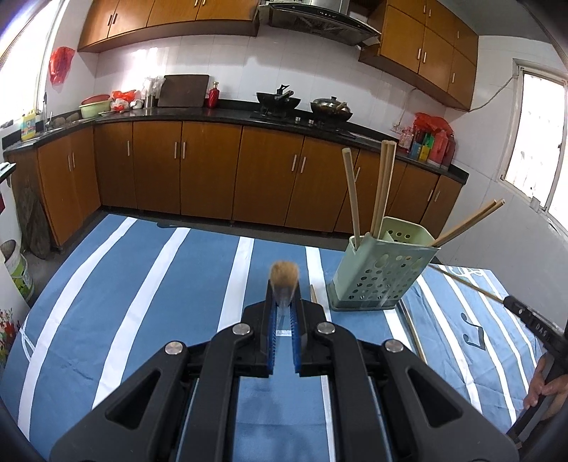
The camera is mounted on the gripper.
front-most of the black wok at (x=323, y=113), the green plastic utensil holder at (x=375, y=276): The green plastic utensil holder
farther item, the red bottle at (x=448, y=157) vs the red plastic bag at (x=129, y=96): The red bottle
